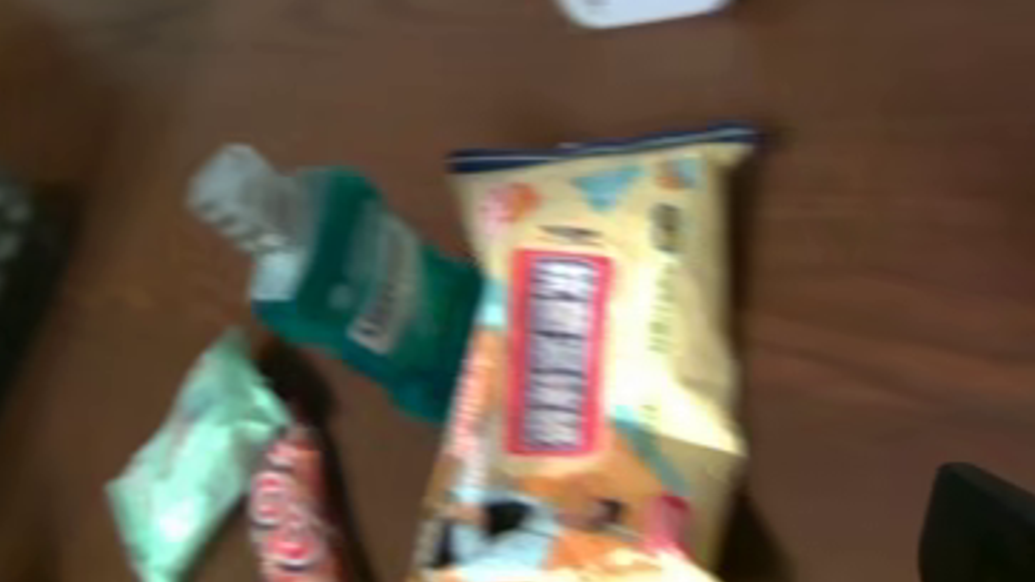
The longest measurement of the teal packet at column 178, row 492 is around 12.2cm.
